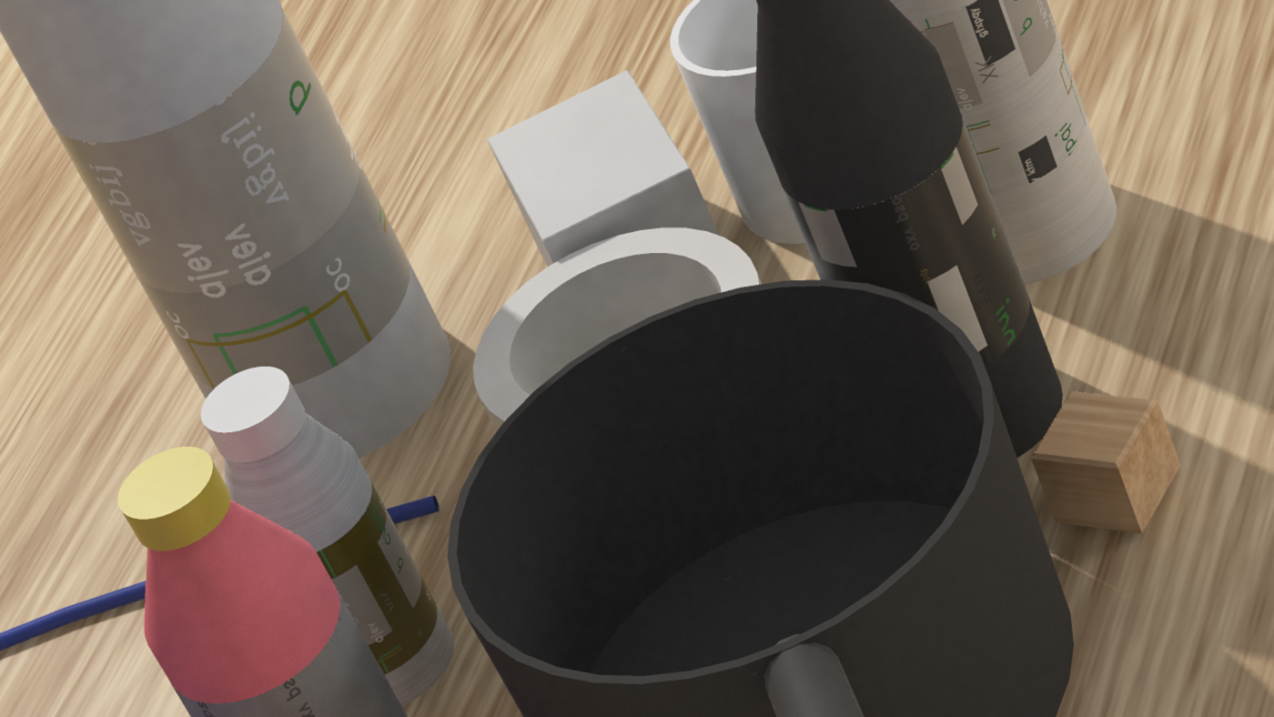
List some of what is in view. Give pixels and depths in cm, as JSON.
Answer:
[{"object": "block", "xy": [1106, 461], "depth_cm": 113.3}]

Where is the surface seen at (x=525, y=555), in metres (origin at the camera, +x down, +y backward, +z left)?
(0.061, -1.151, 0.035)

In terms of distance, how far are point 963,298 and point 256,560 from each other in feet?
0.785

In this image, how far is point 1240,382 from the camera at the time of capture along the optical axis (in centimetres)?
118.6

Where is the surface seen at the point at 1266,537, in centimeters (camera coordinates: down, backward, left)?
(5.5, -112.8, -19.2)

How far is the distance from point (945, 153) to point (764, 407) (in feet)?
0.349

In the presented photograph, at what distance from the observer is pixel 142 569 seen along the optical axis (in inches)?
51.69

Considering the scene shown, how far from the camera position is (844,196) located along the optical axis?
3.699 ft

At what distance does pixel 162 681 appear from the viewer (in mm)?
1261

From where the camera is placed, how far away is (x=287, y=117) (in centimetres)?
124.9

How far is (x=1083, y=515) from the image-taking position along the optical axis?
3.789ft

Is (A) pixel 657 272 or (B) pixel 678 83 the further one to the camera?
(B) pixel 678 83

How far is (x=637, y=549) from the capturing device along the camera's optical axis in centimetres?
119.2

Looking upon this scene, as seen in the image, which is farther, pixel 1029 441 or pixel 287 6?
pixel 287 6

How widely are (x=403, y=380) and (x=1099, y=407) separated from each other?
279 mm

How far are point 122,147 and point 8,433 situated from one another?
21.1 cm

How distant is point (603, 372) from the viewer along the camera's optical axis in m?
1.159

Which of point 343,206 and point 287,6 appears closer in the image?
point 343,206
